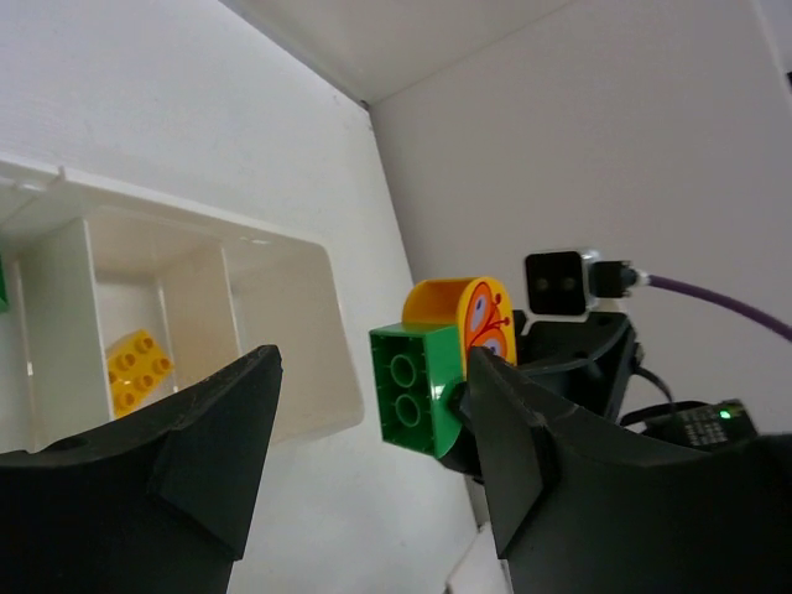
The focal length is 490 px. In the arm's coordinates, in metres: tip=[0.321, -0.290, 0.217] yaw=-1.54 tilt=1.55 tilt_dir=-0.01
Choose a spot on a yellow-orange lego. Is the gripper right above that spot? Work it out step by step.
Yellow-orange lego: at (139, 364)
Going straight down, the gripper lands at: (12, 469)
Offset right in the picture: about 0.027 m
Offset up in the picture: about 0.063 m
Picture right, in the arm's axes = (cos(yaw), sin(yaw)) = (cos(-1.54), sin(-1.54)) = (0.031, -1.000)
Picture up, in the arm's axes = (-sin(yaw), cos(yaw)) = (1.000, 0.031)
Move = offset right * picture right + offset up * picture up = 0.027 * (0.031, -1.000) + 0.063 * (1.000, 0.031) = (0.064, -0.025) m
Goal = tip + move = (0.321, -0.290) + (0.064, -0.025) = (0.385, -0.315) m
Distance to move = sqrt(0.064^2 + (-0.025)^2) = 0.069 m
Lined up (within 0.02 m)? 0.069 >= 0.02, so no
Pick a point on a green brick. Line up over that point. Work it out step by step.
Green brick: at (416, 358)
Going straight down, the gripper lands at: (12, 469)
Offset right in the picture: about 0.032 m
Offset up in the picture: about 0.017 m
Picture right, in the arm's axes = (cos(yaw), sin(yaw)) = (cos(-1.54), sin(-1.54)) = (0.031, -1.000)
Picture up, in the arm's axes = (-sin(yaw), cos(yaw)) = (1.000, 0.031)
Move = offset right * picture right + offset up * picture up = 0.032 * (0.031, -1.000) + 0.017 * (1.000, 0.031) = (0.018, -0.031) m
Goal = tip + move = (0.321, -0.290) + (0.018, -0.031) = (0.339, -0.321) m
Distance to move = sqrt(0.018^2 + (-0.031)^2) = 0.036 m
Lined up before the move (within 0.02 m)? 0.036 >= 0.02, so no
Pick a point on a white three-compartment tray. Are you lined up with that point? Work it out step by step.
White three-compartment tray: at (108, 259)
Going straight down, the gripper lands at: (12, 469)
Offset right in the picture: about -0.012 m, ignoring height (the point only appears right of the landing spot because of the viewpoint)
Offset up in the picture: about 0.115 m
Picture right, in the arm's axes = (cos(yaw), sin(yaw)) = (cos(-1.54), sin(-1.54)) = (0.031, -1.000)
Picture up, in the arm's axes = (-sin(yaw), cos(yaw)) = (1.000, 0.031)
Move = offset right * picture right + offset up * picture up = -0.012 * (0.031, -1.000) + 0.115 * (1.000, 0.031) = (0.115, 0.016) m
Goal = tip + move = (0.321, -0.290) + (0.115, 0.016) = (0.436, -0.274) m
Distance to move = sqrt(0.115^2 + 0.016^2) = 0.116 m
Lined up (within 0.02 m)? 0.116 >= 0.02, so no
